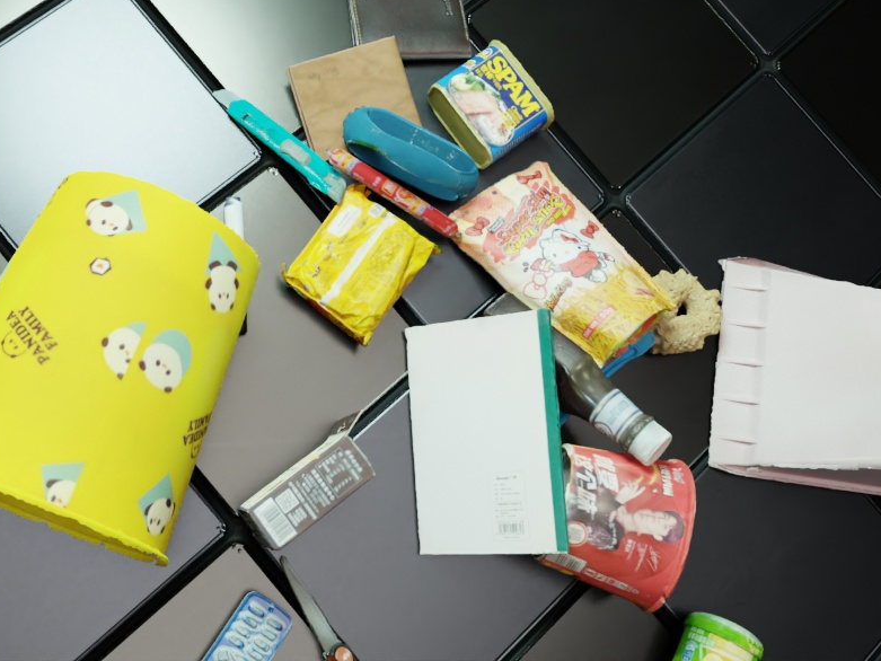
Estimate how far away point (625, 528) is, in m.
0.869
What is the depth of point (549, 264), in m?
0.957
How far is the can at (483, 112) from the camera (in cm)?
103.2
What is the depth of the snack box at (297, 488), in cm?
88.8
